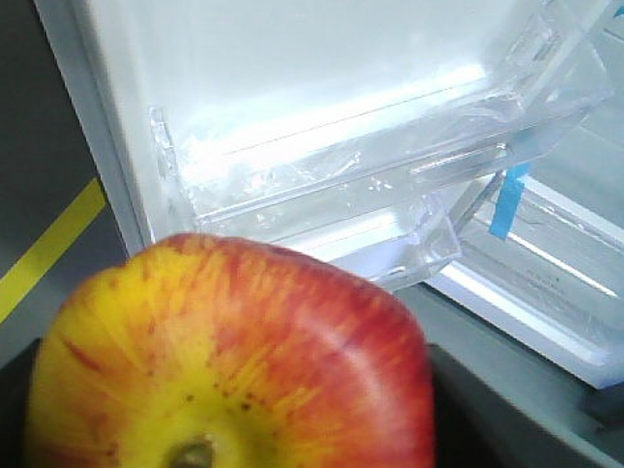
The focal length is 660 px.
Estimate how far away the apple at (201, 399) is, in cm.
9.4
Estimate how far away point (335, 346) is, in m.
0.093
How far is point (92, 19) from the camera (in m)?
0.277
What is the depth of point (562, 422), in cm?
107.1
